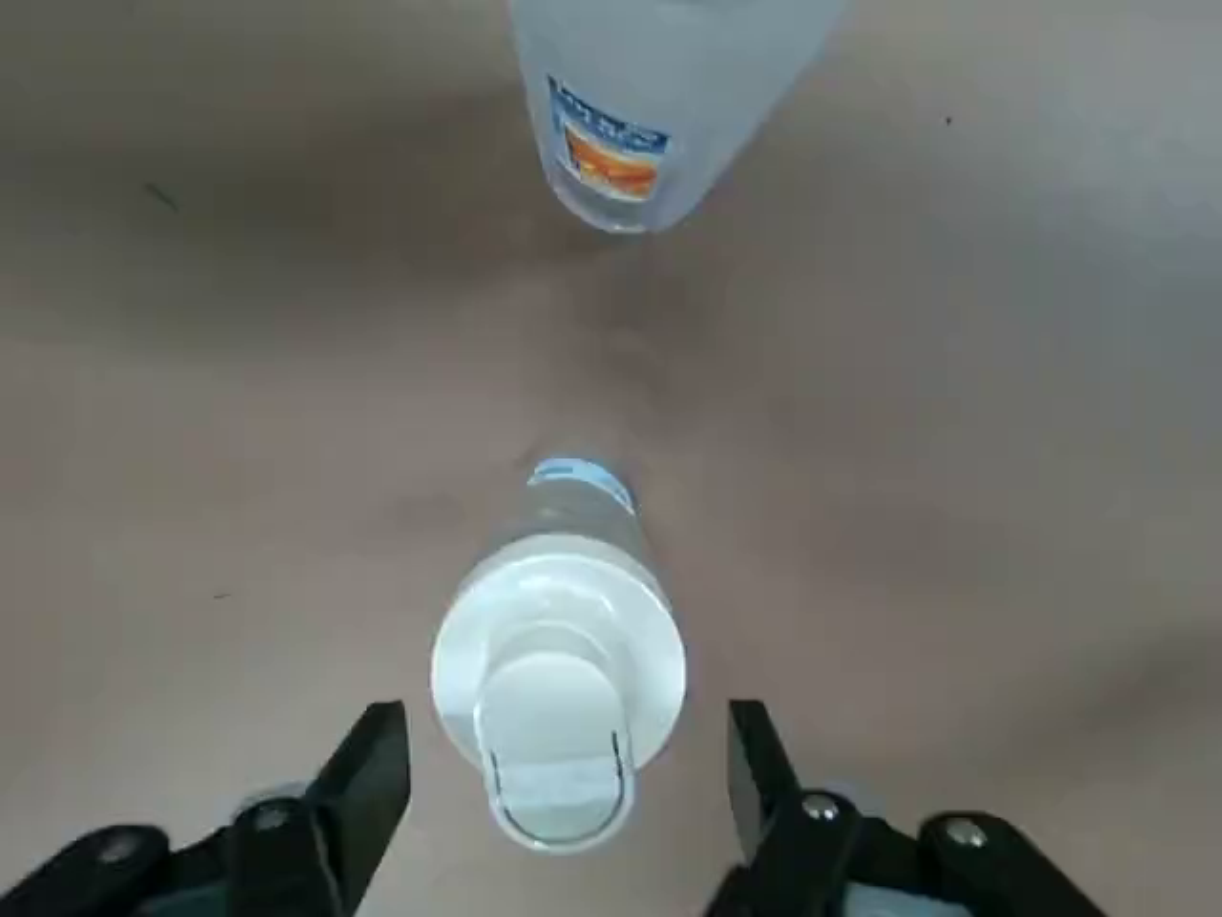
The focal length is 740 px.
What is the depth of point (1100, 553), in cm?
41.3
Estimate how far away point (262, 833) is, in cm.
9.9
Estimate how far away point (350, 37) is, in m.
0.360
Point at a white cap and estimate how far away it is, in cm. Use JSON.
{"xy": [558, 654], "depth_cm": 13.9}
